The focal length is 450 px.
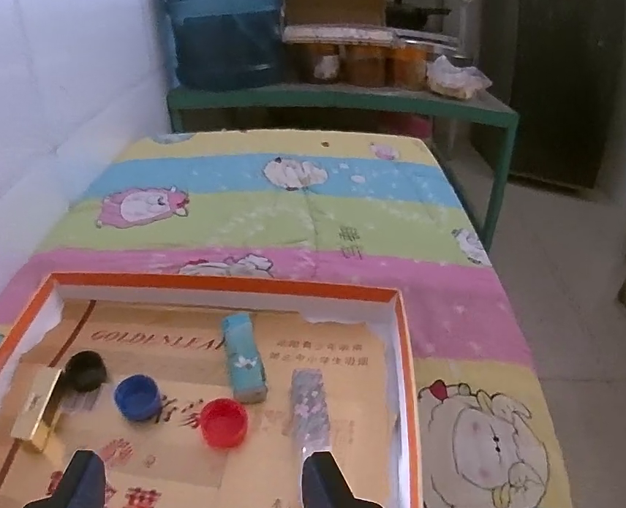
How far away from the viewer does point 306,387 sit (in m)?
0.273

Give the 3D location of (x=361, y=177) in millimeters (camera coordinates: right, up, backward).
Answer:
(67, 103, -596)

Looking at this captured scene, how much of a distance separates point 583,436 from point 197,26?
128.5cm

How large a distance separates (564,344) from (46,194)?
1267 mm

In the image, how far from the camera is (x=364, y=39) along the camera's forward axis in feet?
3.146

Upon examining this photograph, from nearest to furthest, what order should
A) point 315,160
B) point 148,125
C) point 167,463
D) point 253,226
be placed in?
point 167,463, point 253,226, point 315,160, point 148,125

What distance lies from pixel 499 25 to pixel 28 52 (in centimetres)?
189.8

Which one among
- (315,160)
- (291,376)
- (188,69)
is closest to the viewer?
(291,376)

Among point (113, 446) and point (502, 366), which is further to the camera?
point (502, 366)

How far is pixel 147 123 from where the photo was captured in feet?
2.741

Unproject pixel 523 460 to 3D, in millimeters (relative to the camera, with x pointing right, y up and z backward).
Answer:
(151, -128, -262)

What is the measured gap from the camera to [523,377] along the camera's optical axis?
32.4cm

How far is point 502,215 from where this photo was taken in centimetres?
168.9

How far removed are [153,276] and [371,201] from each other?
28.8 centimetres

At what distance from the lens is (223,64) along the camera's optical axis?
959mm

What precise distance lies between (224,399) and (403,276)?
8.56 inches

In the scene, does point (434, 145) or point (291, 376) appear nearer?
point (291, 376)

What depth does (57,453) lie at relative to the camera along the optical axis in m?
0.235

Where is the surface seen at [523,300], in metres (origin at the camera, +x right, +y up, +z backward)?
(0.648, -0.110, -1.271)

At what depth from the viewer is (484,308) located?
0.391 meters

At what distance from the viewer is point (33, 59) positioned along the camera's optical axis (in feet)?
1.432

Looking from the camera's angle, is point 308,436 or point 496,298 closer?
point 308,436

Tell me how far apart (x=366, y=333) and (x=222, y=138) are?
48.1cm
